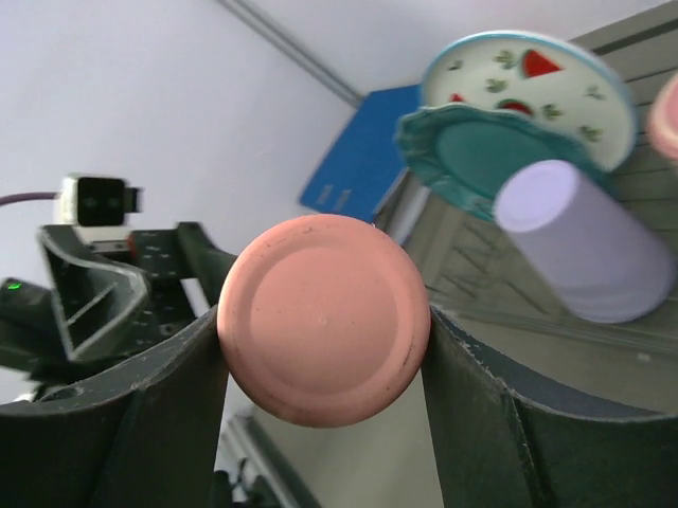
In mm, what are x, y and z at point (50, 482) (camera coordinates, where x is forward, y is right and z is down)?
(54, -38, 29)

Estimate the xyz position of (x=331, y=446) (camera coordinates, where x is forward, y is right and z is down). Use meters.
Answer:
(0.577, -0.011, 0.263)

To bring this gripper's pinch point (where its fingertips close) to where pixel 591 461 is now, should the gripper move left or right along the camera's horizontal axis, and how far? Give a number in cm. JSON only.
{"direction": "right", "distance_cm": 3.6}

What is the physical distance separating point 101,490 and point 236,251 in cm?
80.9

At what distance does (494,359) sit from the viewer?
0.311ft

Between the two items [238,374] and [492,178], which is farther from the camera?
[492,178]

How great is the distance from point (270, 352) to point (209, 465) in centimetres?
3.4

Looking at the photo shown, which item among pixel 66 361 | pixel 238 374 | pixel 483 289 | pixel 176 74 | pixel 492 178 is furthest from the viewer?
pixel 176 74

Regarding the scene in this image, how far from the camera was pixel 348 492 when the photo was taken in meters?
0.512

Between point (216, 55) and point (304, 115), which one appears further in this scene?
point (304, 115)

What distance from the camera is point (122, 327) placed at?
0.244 metres

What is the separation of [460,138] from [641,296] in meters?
0.198

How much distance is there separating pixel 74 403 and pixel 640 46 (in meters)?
0.609

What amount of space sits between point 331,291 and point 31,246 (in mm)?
753

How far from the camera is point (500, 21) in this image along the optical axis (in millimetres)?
586

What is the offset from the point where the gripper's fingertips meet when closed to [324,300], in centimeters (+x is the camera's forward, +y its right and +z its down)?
(-3.4, 0.0, -0.8)

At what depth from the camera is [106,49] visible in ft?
2.305

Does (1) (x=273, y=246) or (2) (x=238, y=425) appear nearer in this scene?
(1) (x=273, y=246)

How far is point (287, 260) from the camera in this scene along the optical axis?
0.117 meters

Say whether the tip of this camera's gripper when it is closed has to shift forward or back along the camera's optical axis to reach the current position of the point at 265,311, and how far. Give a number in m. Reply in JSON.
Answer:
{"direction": "back", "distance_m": 0.034}

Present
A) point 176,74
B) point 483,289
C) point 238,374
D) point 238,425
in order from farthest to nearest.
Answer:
point 238,425
point 176,74
point 483,289
point 238,374

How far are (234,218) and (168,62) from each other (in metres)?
0.307

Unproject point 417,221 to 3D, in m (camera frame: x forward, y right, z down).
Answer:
(0.651, 0.124, -0.056)

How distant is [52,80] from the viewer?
26.48 inches

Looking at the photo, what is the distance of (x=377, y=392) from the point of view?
0.112 meters

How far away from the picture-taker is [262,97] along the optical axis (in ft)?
2.753

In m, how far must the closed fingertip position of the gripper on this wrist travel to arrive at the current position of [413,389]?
0.392
